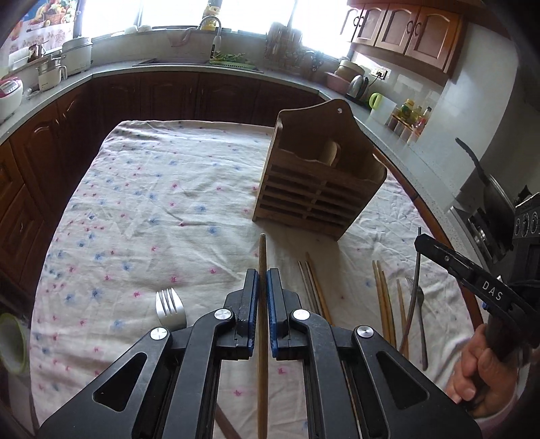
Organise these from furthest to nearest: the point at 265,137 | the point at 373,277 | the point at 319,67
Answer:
the point at 319,67
the point at 265,137
the point at 373,277

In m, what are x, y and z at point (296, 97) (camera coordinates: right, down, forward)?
(0.227, -0.758, 1.100)

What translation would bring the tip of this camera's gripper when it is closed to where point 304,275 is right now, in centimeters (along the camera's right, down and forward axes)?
(5.7, 3.4, 12.7)

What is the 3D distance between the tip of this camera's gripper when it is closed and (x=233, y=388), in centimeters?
12.7

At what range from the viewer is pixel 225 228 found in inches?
10.80

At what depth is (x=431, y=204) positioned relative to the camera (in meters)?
0.450

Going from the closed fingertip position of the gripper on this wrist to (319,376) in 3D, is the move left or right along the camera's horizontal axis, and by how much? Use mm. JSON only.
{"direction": "right", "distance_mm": 17}

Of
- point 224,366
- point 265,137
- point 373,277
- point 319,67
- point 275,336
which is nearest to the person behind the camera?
point 275,336

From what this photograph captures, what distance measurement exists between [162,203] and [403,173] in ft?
2.243

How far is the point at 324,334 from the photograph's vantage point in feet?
0.214

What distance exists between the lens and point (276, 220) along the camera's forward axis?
29.6cm

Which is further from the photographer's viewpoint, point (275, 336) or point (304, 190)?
point (304, 190)

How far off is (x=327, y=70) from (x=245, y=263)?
5.797 ft

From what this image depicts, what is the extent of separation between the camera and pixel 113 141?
0.349 m

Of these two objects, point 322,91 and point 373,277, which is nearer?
point 373,277

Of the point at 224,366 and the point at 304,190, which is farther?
the point at 304,190

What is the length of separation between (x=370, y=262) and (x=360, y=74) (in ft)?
5.162

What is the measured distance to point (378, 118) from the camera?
36.76 inches

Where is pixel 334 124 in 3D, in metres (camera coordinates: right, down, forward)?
(0.099, -0.128, 0.243)

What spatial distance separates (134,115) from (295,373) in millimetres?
1423

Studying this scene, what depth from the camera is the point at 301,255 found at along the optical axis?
27.7cm

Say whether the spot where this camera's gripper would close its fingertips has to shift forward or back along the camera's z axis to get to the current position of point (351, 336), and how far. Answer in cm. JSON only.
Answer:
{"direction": "back", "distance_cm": 6.5}

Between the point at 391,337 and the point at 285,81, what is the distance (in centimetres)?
127.1

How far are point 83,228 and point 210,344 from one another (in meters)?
0.273

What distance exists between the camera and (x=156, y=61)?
3.389 ft

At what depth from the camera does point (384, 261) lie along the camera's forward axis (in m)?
0.309

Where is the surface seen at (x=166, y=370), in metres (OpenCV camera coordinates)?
(-0.031, 0.050, 0.051)
